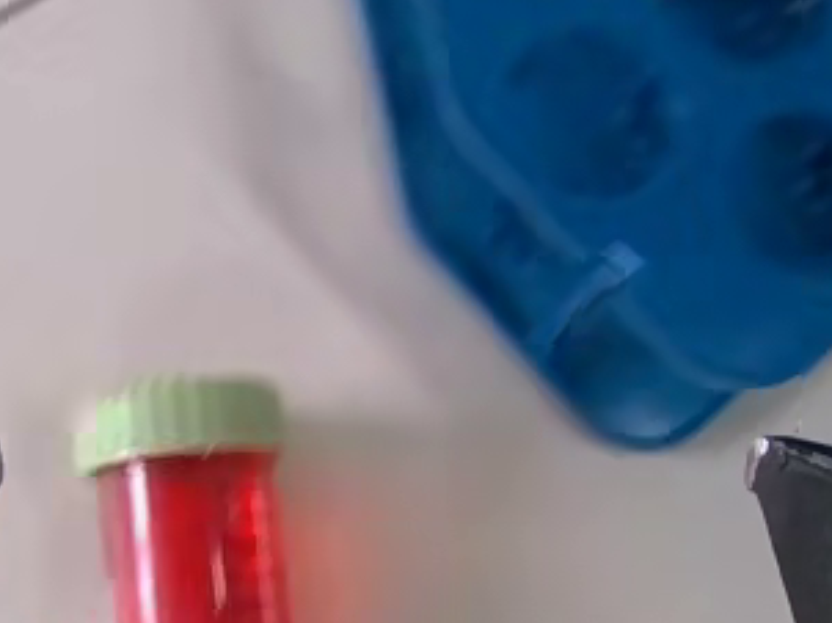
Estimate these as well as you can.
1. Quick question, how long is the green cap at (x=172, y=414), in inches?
Approximately 1.3 inches
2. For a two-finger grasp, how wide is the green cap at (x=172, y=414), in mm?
Approximately 13 millimetres
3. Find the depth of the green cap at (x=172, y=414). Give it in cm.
Approximately 17.3 centimetres
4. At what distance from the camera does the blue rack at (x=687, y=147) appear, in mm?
Approximately 166 millimetres
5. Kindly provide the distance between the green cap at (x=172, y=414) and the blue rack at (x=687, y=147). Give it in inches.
Approximately 3.5 inches
